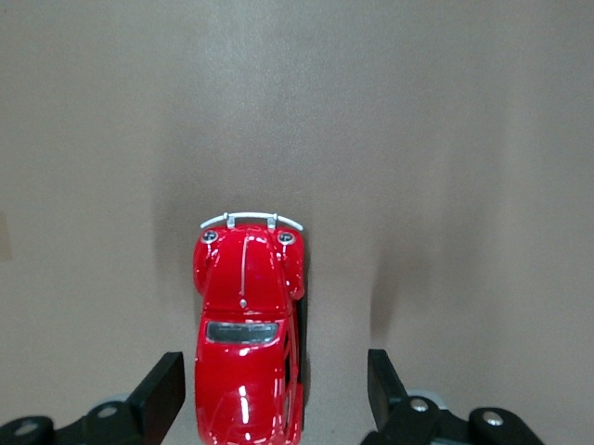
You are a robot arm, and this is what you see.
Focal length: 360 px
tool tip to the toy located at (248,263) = 2.3 in
